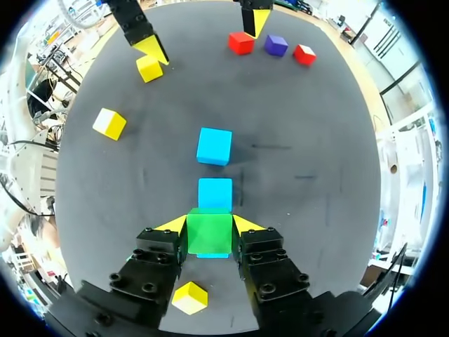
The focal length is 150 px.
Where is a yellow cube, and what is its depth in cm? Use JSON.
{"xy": [109, 123], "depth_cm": 14.1}
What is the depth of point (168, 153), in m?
0.17
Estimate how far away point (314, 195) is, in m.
0.16
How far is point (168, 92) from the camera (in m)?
0.18
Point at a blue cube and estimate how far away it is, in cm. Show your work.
Location: (214, 143)
Edge pixels: (197, 144), (230, 149)
Span in the image = sqrt((230 - 197)^2 + (149 - 144)^2) = 33 px
Real span: about 3.1 cm
Depth = focal length * real span / span in the image = 150 * 3.1 / 33 = 14.1 cm
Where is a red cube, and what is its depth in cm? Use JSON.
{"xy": [240, 42], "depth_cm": 16.8}
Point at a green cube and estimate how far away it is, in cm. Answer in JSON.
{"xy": [209, 225], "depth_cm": 9.0}
